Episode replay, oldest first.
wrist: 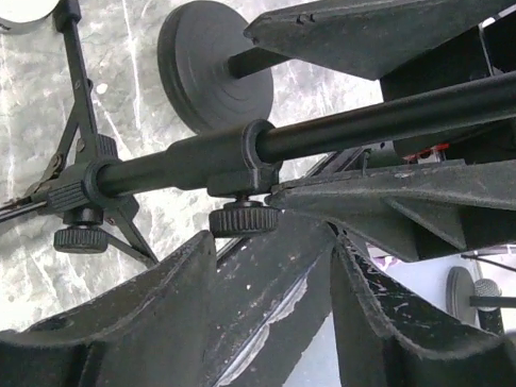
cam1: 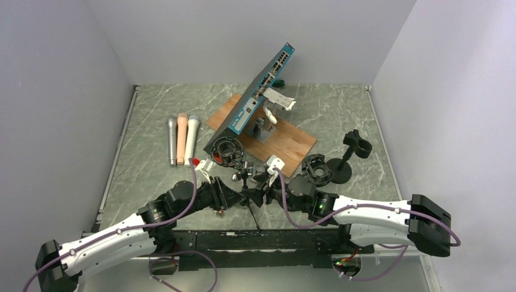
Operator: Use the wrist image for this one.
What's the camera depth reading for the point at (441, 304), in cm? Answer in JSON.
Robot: {"value_cm": 66.1}
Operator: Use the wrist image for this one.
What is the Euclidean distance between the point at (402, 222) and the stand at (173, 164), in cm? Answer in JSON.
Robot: {"value_cm": 8.9}
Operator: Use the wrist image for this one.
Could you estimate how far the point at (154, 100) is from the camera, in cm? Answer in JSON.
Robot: {"value_cm": 31.1}
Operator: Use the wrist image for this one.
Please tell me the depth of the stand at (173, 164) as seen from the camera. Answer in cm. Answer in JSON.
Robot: {"value_cm": 16.2}
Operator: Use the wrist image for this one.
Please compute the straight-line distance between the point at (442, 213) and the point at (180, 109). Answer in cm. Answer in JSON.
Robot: {"value_cm": 20.9}
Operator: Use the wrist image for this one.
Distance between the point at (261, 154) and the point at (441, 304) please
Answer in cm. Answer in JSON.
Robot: {"value_cm": 60.9}
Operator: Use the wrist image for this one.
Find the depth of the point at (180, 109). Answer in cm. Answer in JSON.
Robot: {"value_cm": 32.1}
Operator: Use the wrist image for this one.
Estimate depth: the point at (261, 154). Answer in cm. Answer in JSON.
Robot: {"value_cm": 14.5}
